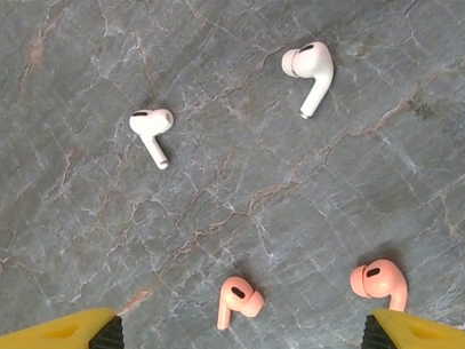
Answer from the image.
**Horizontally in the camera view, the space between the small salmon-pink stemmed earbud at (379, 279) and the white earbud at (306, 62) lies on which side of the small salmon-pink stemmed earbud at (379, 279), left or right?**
left

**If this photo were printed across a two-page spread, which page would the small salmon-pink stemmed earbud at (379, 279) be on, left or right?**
right

